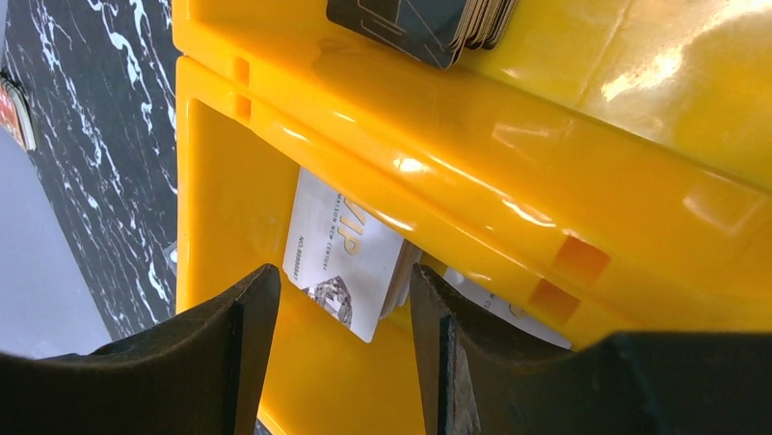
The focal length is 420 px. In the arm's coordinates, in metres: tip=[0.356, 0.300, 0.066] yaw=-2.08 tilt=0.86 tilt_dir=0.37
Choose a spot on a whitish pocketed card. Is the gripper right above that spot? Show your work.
Whitish pocketed card: at (341, 252)
Going straight down, the gripper lands at: (374, 258)
Offset right in the image ≈ -0.017 m
Offset up in the image ≈ -0.003 m
Image right, in the arm's axes = (cos(yaw), sin(yaw)) = (cos(-2.08), sin(-2.08)) = (-0.487, -0.873)
Image up, in the arm's axes = (-sin(yaw), cos(yaw)) = (0.873, -0.487)
Move = offset right × image right + offset up × image up = -0.017 × (-0.487, -0.873) + (-0.003) × (0.873, -0.487) = (0.006, 0.016) m
New position = tip + move = (0.356, 0.300) + (0.006, 0.016) = (0.362, 0.316) m
Length of the move = √(0.006² + 0.016²) = 0.017 m
Lined up (within 0.02 m)? 0.017 < 0.02, so yes
